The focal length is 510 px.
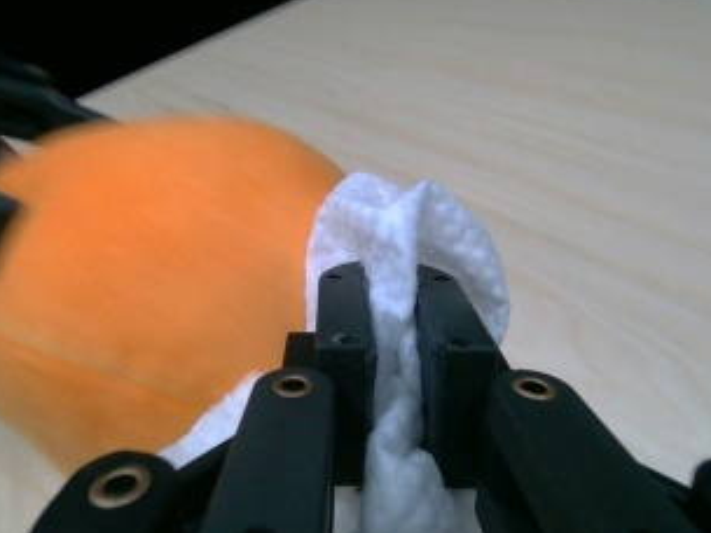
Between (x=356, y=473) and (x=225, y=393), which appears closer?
(x=356, y=473)

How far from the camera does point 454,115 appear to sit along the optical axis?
31.5 cm

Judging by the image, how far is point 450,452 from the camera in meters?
0.077

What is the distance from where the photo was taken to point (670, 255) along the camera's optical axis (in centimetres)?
20.3

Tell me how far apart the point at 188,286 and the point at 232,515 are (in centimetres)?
8.0

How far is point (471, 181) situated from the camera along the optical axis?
26.2cm

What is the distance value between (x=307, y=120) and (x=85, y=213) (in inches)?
9.45

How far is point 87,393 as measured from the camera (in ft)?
0.388

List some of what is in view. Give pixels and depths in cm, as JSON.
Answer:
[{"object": "wipe", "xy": [410, 277], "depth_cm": 9.4}]

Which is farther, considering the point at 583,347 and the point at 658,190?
the point at 658,190

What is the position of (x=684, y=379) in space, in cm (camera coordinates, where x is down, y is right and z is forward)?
(3.6, 10.3, 16.5)

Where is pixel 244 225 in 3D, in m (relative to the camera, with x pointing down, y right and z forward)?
(-0.010, -0.028, 0.126)

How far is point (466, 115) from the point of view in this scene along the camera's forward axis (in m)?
0.313

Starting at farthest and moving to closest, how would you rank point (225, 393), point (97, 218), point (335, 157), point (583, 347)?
point (335, 157) > point (583, 347) > point (97, 218) > point (225, 393)

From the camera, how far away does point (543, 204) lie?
9.41 inches

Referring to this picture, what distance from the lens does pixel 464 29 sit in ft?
1.380

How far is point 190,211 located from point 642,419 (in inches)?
5.70
